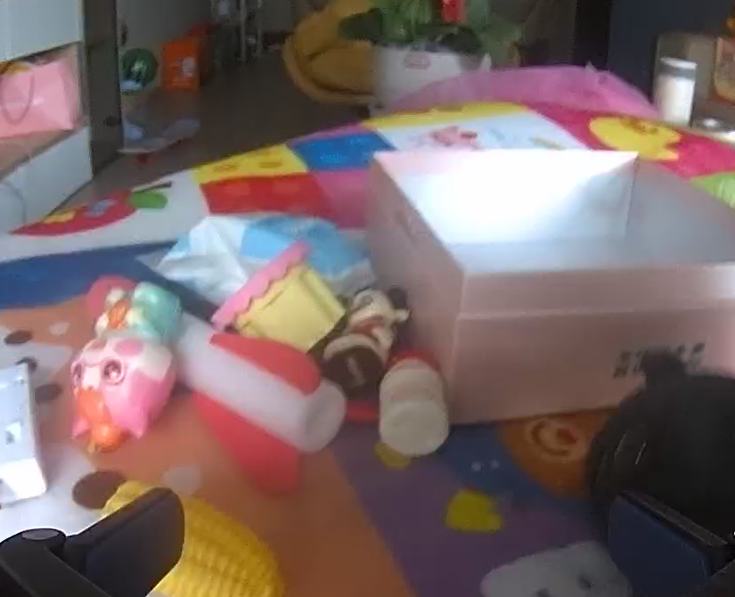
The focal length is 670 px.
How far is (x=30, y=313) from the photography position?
35.2 centimetres

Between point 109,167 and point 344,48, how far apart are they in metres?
1.13

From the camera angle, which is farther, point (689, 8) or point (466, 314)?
point (689, 8)

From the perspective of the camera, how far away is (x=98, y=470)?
241 mm

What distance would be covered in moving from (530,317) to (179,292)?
0.22 metres

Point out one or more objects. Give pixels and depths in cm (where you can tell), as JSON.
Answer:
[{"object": "open pink box", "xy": [613, 315], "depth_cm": 25.8}, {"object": "small bottle", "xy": [412, 412], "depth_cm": 24.4}, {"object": "red-and-white tube", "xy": [267, 385], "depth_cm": 24.5}, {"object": "black plush toy", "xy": [702, 449]}, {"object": "colourful play mat", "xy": [408, 527], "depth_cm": 21.8}, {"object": "flower pot", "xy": [428, 12], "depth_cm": 128.2}]

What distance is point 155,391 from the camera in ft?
0.81

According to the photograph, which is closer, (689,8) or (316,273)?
(316,273)

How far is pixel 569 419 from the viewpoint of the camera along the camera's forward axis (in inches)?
10.77

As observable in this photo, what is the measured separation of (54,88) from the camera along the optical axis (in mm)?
2012

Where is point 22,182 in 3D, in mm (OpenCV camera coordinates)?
(-1019, -353, 1768)

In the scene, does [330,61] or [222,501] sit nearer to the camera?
[222,501]

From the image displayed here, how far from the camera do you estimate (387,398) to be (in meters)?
0.25

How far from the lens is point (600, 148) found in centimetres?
65.8

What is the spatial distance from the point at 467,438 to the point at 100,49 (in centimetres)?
258.6

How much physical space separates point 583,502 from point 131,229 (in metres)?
0.36

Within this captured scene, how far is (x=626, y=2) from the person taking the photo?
206.8 cm

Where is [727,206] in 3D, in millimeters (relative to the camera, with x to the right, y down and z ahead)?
(208, -56, 346)
